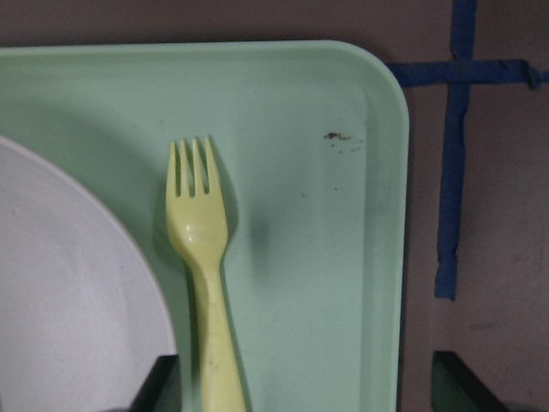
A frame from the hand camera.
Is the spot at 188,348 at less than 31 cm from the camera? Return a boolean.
true

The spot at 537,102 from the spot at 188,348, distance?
~19.4 cm

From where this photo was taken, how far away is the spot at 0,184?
It's 18.0 cm away.

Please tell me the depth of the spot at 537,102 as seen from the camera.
Roughly 18.5 cm.

